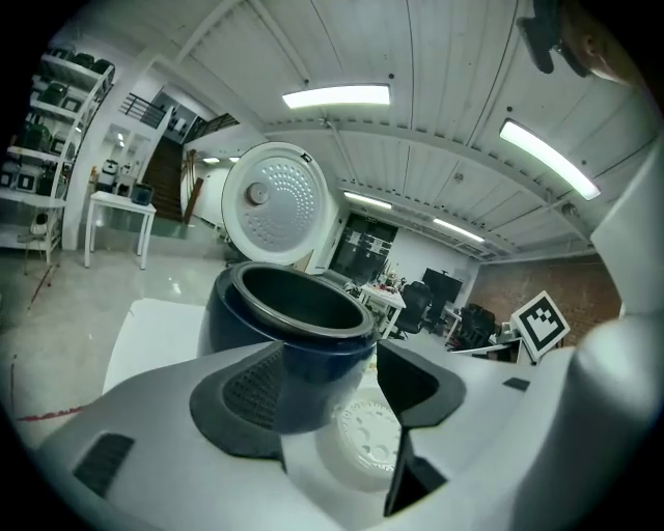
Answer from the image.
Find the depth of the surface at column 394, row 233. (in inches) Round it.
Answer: ~174 in
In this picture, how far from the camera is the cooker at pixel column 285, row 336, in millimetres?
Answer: ~123 mm
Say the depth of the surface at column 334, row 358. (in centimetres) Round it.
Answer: ~14 cm
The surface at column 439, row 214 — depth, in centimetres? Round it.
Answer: ~308 cm
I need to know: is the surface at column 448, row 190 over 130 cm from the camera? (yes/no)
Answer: yes
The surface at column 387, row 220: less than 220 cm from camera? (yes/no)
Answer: no
